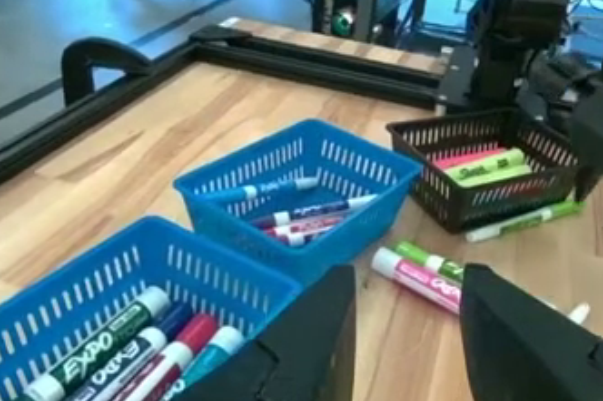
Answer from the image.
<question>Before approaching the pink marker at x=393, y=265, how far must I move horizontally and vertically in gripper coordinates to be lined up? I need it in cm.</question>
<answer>1.4 centimetres right and 13.4 centimetres down</answer>
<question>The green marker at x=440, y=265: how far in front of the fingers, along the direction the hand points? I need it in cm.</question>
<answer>approximately 27.5 centimetres</answer>
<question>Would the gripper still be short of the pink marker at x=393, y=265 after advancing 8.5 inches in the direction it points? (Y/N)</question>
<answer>Y</answer>
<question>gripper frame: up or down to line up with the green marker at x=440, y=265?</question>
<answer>down</answer>
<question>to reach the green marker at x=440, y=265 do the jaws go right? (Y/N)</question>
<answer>Y</answer>
